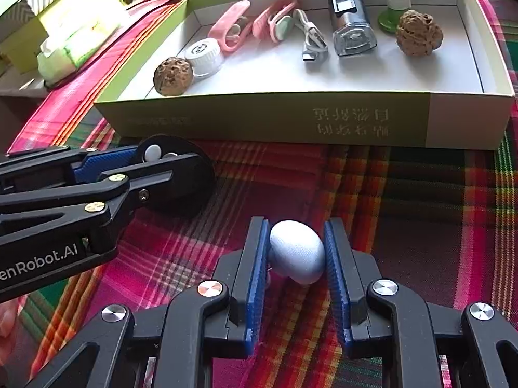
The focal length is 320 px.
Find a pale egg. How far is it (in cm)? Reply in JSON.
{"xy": [298, 253], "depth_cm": 10.5}
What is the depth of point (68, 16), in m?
0.394
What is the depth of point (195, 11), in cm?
27.6
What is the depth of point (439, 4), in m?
0.211
